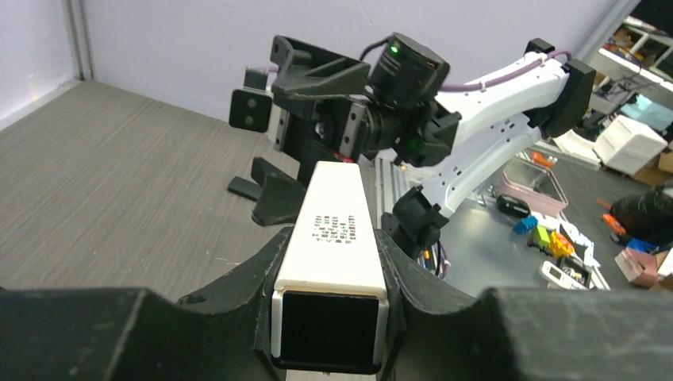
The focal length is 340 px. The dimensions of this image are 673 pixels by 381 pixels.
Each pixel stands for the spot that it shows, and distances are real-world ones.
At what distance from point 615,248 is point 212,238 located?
3113mm

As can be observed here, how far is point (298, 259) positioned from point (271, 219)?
0.151 m

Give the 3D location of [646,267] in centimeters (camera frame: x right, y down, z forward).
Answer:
(212.6, 52.0, 232.8)

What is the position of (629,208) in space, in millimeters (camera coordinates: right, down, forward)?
(2389, 139, 2762)

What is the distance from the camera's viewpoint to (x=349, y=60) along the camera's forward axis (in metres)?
0.255

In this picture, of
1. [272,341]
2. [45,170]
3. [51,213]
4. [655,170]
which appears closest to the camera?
[272,341]

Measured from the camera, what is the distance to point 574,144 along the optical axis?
1306 millimetres

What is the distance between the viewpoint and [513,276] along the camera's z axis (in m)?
0.730

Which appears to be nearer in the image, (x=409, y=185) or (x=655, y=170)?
(x=409, y=185)

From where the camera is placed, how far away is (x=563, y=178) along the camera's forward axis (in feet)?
10.708

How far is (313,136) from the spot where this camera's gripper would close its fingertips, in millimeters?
180

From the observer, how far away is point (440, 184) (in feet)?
1.830

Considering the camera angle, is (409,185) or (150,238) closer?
(150,238)

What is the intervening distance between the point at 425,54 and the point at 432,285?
279 mm

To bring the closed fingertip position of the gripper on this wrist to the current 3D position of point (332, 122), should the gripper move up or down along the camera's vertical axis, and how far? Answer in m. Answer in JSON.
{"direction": "up", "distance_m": 0.078}

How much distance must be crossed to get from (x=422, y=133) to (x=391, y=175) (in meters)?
0.500

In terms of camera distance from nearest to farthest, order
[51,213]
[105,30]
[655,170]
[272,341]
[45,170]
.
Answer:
[272,341] → [51,213] → [45,170] → [105,30] → [655,170]

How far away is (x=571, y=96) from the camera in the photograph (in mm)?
448

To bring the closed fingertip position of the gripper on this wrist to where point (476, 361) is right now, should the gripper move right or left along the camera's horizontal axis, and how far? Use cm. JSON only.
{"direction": "right", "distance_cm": 2.1}

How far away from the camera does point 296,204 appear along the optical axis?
27.5cm

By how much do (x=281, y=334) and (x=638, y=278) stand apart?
10.043ft

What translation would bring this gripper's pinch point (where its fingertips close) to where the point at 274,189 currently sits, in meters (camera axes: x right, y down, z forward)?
(-0.048, -0.020, 0.135)

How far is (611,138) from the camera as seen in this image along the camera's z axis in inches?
143.60

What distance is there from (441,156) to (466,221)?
0.482 meters

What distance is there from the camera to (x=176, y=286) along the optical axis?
49.2cm

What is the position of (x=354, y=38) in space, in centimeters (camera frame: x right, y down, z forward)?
(3.7, -32.1, 71.7)

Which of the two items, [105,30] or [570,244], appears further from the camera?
[570,244]
